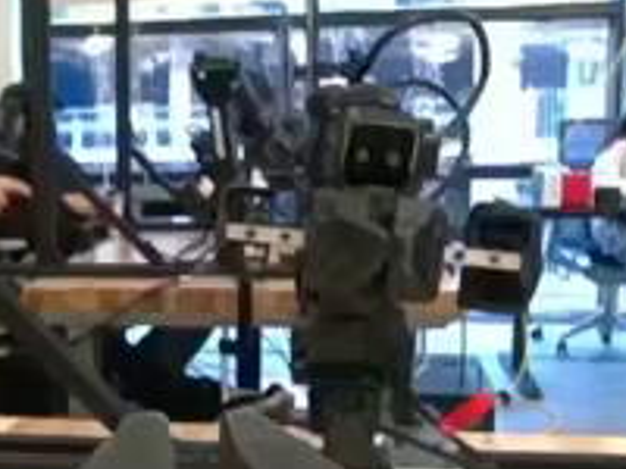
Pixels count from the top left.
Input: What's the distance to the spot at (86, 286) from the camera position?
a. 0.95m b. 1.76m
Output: b
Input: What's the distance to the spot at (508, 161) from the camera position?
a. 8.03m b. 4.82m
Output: b
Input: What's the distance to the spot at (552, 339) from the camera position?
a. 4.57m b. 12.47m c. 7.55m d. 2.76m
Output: a
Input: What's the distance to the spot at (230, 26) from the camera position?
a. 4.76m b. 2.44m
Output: a
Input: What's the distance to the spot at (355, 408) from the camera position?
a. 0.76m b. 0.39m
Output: a
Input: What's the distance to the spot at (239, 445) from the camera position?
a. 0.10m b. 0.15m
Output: a
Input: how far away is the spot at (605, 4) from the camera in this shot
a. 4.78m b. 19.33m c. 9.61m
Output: a
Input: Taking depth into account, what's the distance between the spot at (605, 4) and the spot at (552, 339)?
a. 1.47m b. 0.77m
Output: a
